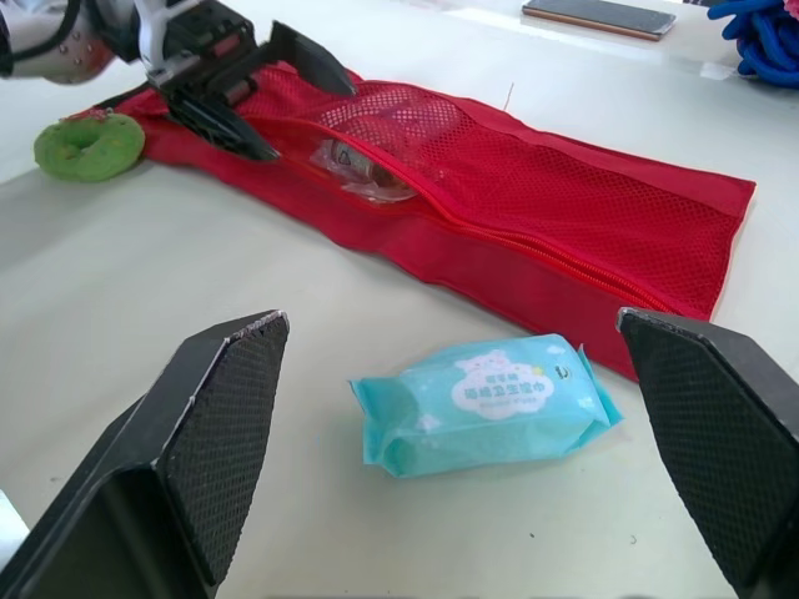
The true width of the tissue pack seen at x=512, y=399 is 5.0 centimeters.
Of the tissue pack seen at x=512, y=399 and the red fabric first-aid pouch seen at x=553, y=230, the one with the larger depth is the red fabric first-aid pouch.
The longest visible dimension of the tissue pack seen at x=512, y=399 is 10.0 centimeters.
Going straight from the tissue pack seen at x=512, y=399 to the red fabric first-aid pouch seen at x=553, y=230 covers 11.6 centimeters.
